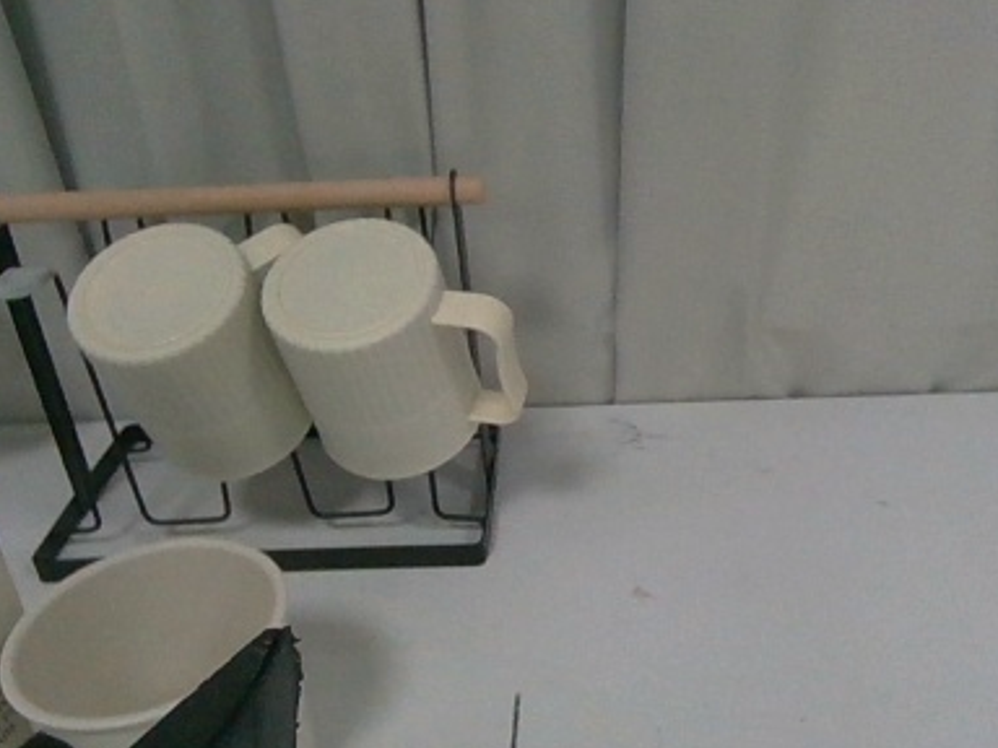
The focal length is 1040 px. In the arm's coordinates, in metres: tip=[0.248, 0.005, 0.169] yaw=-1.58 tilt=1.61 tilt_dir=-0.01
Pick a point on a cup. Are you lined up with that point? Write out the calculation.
Cup: at (136, 653)
Spot straight below the gripper: below the image
Error right in the image ≈ -0.192 m
Error up in the image ≈ 0.227 m
Image right, in the arm's axes = (cos(yaw), sin(yaw)) = (cos(-1.58), sin(-1.58)) = (-0.009, -1.000)
Image up, in the arm's axes = (-sin(yaw), cos(yaw)) = (1.000, -0.009)
Move = error right * image right + error up * image up = -0.192 * (-0.009, -1.000) + 0.227 * (1.000, -0.009) = (0.229, 0.190) m
Target = tip + move = (0.248, 0.005) + (0.229, 0.190) = (0.477, 0.195) m
Length of the move = sqrt(0.229^2 + 0.190^2) = 0.298 m
Lined up (within 0.02 m)? 0.298 >= 0.02, so no
